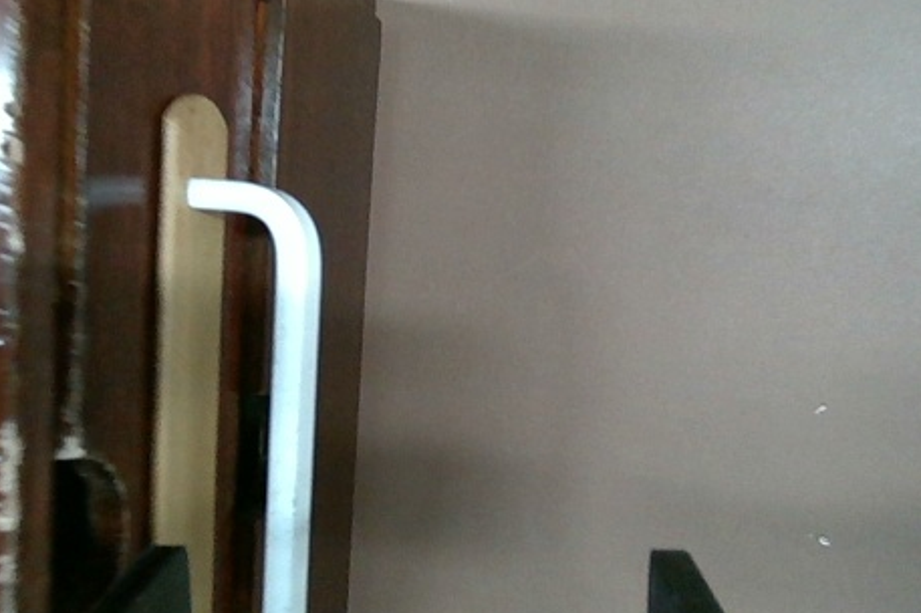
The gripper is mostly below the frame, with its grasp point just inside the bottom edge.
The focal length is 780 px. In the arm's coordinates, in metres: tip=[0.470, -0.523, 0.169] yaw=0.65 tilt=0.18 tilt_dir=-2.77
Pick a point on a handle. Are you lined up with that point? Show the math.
Handle: at (297, 255)
Where the gripper would land: (515, 422)
Gap right in the image ≈ -0.035 m
Gap up in the image ≈ 0.072 m
Image right, in the arm's axes = (cos(yaw), sin(yaw)) = (cos(0.65), sin(0.65)) = (0.796, 0.605)
Image up, in the arm's axes = (-sin(yaw), cos(yaw)) = (-0.605, 0.796)
Move = gap right × image right + gap up × image up = -0.035 × (0.796, 0.605) + 0.072 × (-0.605, 0.796) = (-0.071, 0.036) m
Target = tip + move = (0.470, -0.523) + (-0.071, 0.036) = (0.399, -0.487) m
Distance to move = √((-0.071)² + 0.036²) = 0.080 m
Lined up (within 0.02 m)? 0.080 ≥ 0.02, so no
